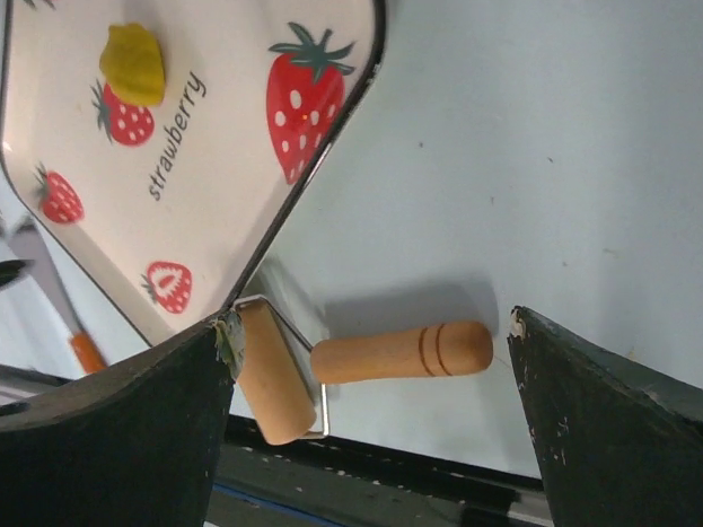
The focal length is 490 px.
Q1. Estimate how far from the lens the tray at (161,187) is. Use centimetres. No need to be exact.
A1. 35cm.

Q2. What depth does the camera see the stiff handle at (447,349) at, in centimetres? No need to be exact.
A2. 25cm.

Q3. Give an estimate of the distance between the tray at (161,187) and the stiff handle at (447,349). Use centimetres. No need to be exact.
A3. 24cm.

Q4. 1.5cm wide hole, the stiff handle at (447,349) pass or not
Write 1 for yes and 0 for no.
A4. 0

